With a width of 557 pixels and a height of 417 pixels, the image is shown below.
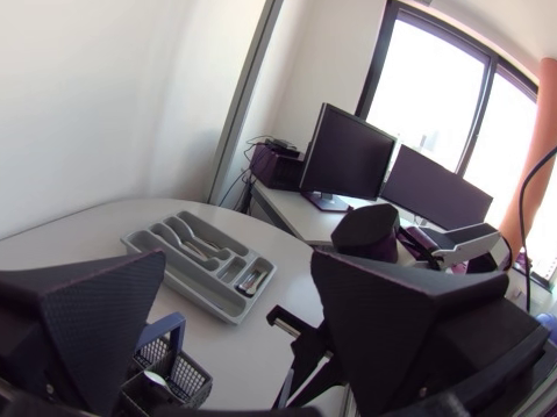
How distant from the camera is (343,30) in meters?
1.875

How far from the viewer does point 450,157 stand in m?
2.104

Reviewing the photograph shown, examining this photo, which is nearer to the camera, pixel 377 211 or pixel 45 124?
pixel 377 211

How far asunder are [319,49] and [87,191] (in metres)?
2.110

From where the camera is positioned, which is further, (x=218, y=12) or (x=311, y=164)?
(x=311, y=164)

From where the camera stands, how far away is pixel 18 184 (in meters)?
0.411

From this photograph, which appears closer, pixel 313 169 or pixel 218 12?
pixel 218 12

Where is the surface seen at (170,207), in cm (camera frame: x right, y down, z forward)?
(-39.5, -0.1, 91.1)

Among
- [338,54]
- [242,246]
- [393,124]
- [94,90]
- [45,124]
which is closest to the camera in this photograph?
[45,124]

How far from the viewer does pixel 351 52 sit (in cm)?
194.0

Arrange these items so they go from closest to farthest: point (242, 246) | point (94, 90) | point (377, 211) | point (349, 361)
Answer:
point (349, 361), point (377, 211), point (94, 90), point (242, 246)

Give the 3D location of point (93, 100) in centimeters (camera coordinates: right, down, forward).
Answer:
(-50.2, -29.6, 55.0)

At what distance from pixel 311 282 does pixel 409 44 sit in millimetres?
2297

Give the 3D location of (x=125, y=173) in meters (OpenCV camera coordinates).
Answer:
(-0.538, -0.118, 0.812)

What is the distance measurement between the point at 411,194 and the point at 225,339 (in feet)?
5.266

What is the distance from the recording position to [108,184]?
0.753 meters

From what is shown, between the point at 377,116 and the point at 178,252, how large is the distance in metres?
2.136

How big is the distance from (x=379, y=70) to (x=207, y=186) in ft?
6.117

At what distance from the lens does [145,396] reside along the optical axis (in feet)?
0.900

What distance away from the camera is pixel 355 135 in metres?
1.377

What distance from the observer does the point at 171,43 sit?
72.0 cm

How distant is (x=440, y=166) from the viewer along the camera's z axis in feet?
5.215

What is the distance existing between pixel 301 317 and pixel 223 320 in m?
0.227
